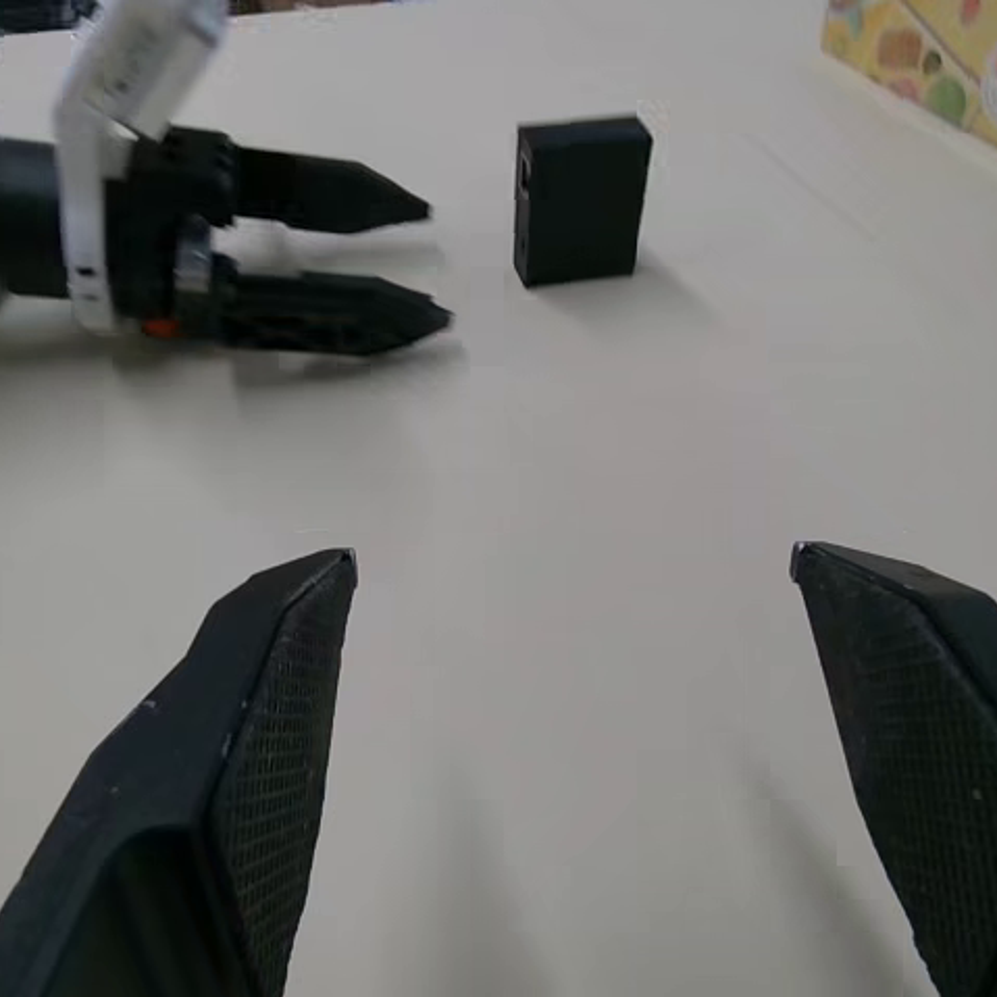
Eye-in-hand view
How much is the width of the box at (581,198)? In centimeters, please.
roughly 5 centimeters

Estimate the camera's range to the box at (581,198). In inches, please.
The camera is 11 inches from the box at (581,198).

